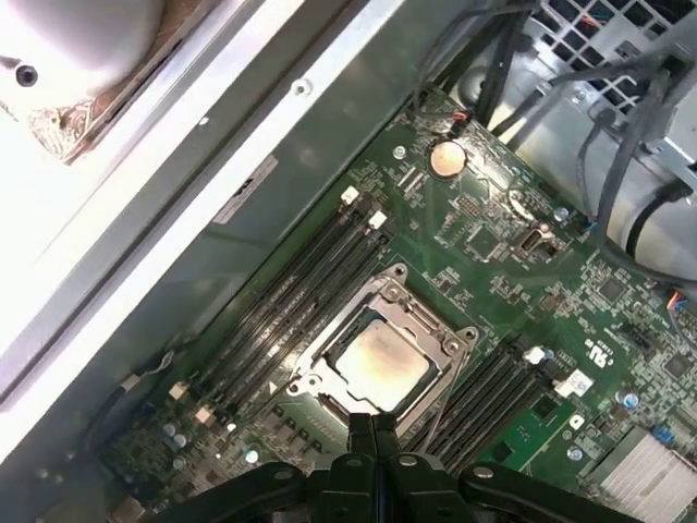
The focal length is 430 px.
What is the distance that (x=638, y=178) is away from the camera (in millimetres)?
263

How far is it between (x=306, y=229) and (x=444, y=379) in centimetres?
12.0

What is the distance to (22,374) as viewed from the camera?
0.362 feet

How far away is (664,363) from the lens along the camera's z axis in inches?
9.84

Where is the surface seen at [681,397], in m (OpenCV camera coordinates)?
(0.196, 0.076, 0.250)

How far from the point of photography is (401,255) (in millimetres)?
255

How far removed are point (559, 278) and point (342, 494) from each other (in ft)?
0.67

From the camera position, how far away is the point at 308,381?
0.25 m

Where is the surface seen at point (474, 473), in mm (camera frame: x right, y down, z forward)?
(32, 52, 107)

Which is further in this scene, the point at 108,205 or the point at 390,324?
the point at 108,205

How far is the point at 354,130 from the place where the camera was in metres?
0.21

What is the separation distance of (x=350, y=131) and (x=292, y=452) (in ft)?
0.61

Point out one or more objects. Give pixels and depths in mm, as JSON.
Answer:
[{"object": "cpu cover", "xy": [425, 320], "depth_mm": 249}, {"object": "green motherboard", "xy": [512, 274], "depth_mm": 253}]

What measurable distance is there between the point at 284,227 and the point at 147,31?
0.515ft

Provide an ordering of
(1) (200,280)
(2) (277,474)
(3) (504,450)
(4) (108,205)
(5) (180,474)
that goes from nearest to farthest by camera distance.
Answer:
1. (2) (277,474)
2. (1) (200,280)
3. (3) (504,450)
4. (5) (180,474)
5. (4) (108,205)

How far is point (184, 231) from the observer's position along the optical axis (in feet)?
0.36

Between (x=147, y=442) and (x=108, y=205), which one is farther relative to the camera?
(x=108, y=205)

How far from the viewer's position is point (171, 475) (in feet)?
0.86
